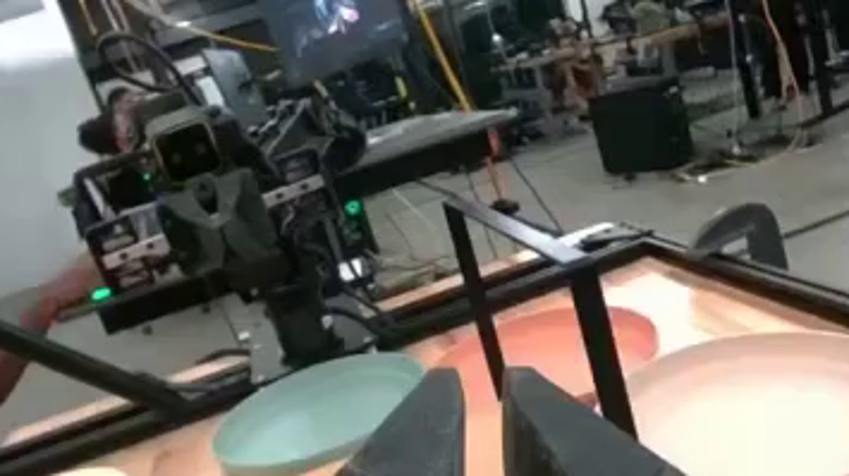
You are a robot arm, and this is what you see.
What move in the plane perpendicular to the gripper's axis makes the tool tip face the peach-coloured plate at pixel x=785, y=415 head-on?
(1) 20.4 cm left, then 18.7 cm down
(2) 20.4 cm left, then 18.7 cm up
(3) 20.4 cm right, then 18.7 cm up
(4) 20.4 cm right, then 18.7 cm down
4

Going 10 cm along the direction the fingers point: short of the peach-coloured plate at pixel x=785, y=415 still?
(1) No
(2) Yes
2

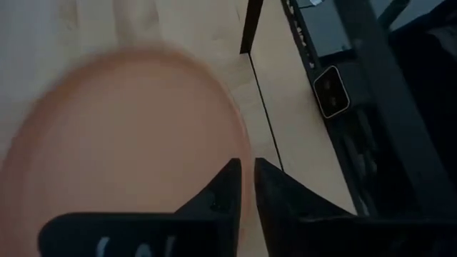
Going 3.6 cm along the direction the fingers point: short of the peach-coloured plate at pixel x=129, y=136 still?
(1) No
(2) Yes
2

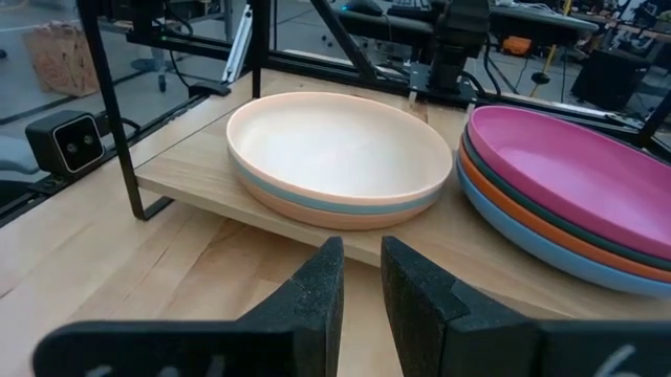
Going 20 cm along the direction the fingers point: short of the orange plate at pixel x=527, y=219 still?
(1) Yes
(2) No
2

